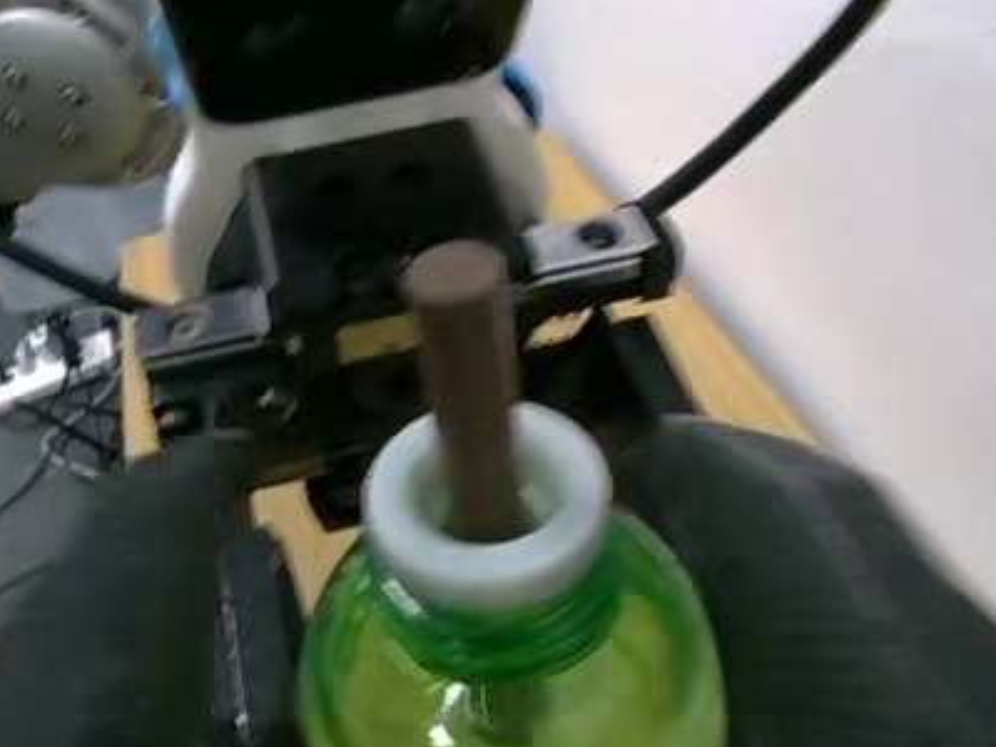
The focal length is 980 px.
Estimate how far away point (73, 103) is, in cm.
22.6
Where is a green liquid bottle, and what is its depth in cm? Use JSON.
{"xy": [514, 723], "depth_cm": 8.8}
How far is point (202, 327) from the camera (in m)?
0.133
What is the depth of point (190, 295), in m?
0.163
